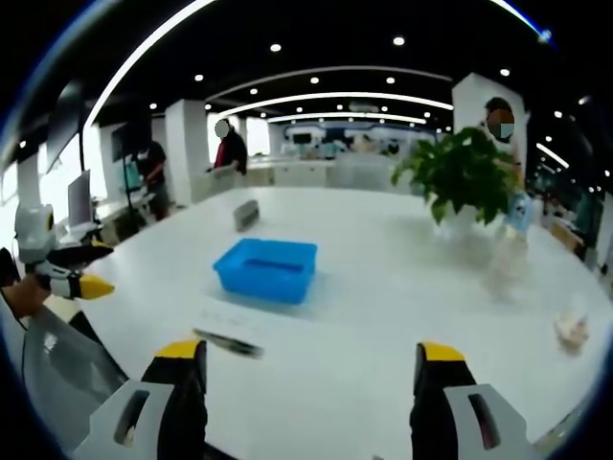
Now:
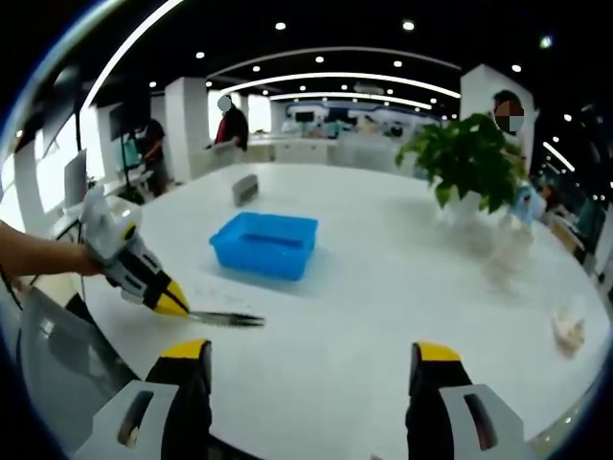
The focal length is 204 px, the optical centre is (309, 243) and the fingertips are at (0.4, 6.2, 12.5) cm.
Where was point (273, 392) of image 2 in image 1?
[276, 407]
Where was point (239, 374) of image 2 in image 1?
[243, 390]
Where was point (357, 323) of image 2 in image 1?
[358, 340]
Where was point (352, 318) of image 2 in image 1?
[353, 336]
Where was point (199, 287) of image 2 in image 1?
[204, 310]
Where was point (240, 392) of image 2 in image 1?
[243, 404]
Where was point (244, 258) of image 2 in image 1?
[248, 283]
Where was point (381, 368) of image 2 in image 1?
[382, 379]
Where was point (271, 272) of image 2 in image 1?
[273, 296]
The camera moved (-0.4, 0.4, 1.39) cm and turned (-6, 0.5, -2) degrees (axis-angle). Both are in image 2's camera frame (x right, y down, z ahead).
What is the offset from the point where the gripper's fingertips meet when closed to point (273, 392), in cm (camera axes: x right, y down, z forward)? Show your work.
In image 1: (276, 407)
Lens distortion: too large to triangulate
Depth by eye ~ 17.3 cm
Right of the camera ~ -3.8 cm
Down from the camera ~ 15.9 cm
From the fingertips = (right, down, depth) - fingertips = (-3.8, 15.9, 17.3) - (0.4, 6.2, 12.5) = (-4.2, 9.7, 4.8) cm
Would closing now pinch that exact spot? no
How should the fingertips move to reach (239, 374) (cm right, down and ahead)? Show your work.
In image 1: (243, 390)
Lens distortion: too large to triangulate
Depth by eye ~ 18.7 cm
Right of the camera ~ -7.9 cm
Down from the camera ~ 14.8 cm
From the fingertips = (right, down, depth) - fingertips = (-7.9, 14.8, 18.7) - (0.4, 6.2, 12.5) = (-8.3, 8.6, 6.2) cm
Would closing now pinch that exact spot? no
